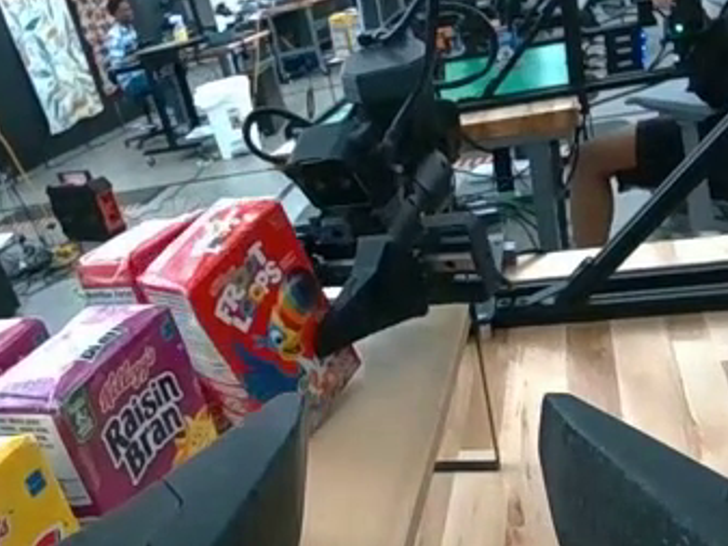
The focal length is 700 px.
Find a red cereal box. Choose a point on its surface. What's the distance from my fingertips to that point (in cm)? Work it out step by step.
Where the fingertips would meet: pixel (434, 428), depth ~ 11.0 cm
Red cereal box: pixel (232, 279), depth ~ 34.2 cm
Forward = object depth - fingertip depth = 34.2 - 11.0 = 23.2 cm
Right of the fingertips ~ -7.7 cm
Down from the fingertips ~ -3.2 cm
Total distance = sqrt(forward**2 + right**2 + down**2) = sqrt(23.2**2 + (-7.7)**2 + (-3.2)**2) = 24.7 cm
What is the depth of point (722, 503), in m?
0.070
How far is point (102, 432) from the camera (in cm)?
25.6
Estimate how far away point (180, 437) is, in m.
0.296
